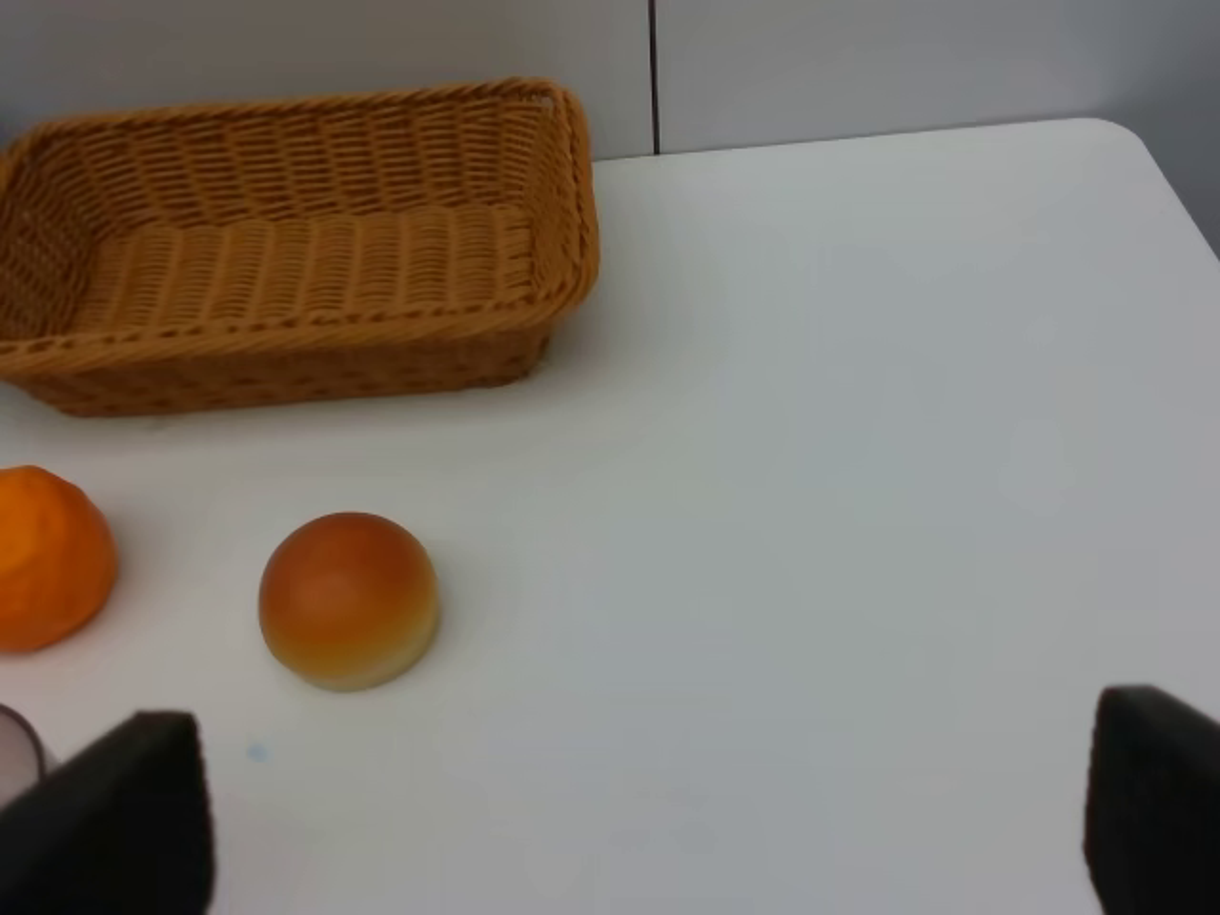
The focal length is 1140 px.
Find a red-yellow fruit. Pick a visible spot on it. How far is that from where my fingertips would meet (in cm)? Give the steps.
Where the fingertips would meet: pixel (650, 760), depth ~ 12.0 cm
Red-yellow fruit: pixel (347, 597), depth ~ 40.5 cm
Forward = object depth - fingertip depth = 40.5 - 12.0 = 28.5 cm
Right of the fingertips ~ -9.5 cm
Down from the fingertips ~ 1.6 cm
Total distance = sqrt(forward**2 + right**2 + down**2) = sqrt(28.5**2 + (-9.5)**2 + 1.6**2) = 30.1 cm
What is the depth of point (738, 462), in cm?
50.0
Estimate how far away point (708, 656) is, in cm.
43.2
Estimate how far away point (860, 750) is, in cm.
40.2
